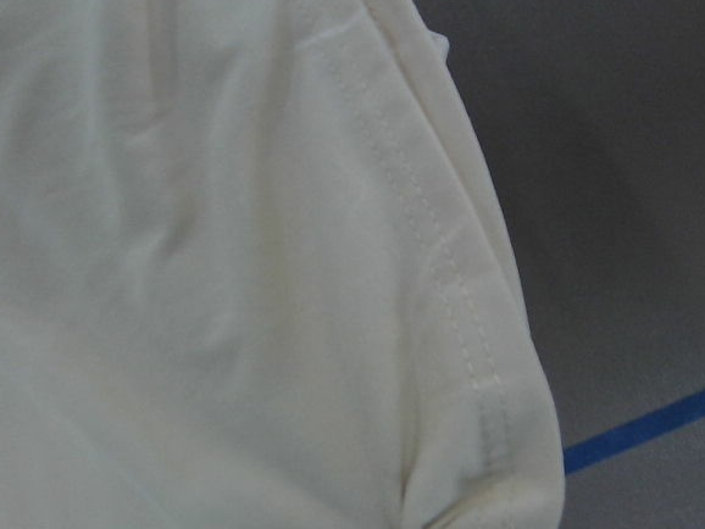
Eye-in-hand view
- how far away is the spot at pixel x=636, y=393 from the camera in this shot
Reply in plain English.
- From the lens, the spot at pixel x=636, y=393 is about 8.8 inches away.
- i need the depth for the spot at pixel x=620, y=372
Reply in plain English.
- The camera depth at the spot at pixel x=620, y=372 is 8.8 inches.
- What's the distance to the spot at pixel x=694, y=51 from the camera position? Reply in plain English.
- Seen from the camera, the spot at pixel x=694, y=51 lies at a depth of 8.1 inches.
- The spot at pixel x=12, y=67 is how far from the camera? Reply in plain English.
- The spot at pixel x=12, y=67 lies at roughly 8.2 inches from the camera.
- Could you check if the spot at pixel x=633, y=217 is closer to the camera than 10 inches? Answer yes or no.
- Yes.
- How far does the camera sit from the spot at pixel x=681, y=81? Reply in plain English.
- The distance between the lens and the spot at pixel x=681, y=81 is 8.1 inches.
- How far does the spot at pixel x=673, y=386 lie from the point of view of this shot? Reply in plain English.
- The z-distance from the camera to the spot at pixel x=673, y=386 is 8.8 inches.
